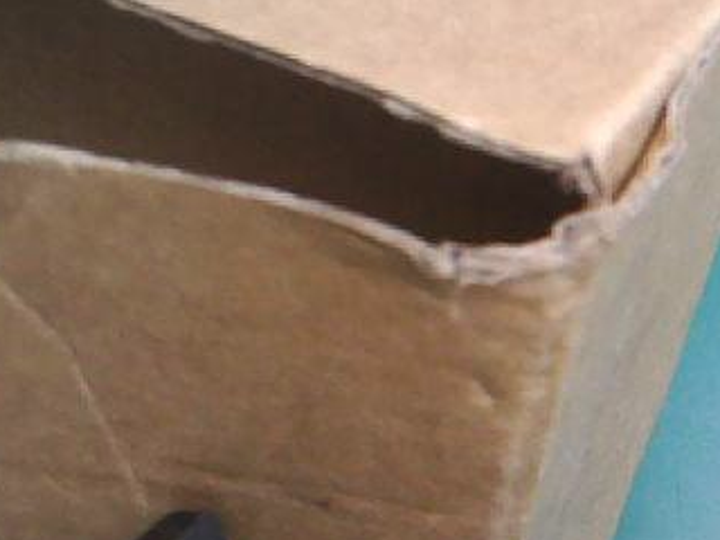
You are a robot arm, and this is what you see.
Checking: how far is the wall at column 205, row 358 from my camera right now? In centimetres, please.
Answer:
11.0 cm.
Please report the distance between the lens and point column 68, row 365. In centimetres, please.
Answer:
11.6 cm.
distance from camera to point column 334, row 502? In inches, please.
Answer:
4.5 in.
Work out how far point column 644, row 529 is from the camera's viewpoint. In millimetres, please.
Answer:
277 mm.
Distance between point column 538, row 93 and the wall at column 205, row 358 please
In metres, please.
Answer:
0.041 m.
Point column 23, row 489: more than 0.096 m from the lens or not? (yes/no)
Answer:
Yes.
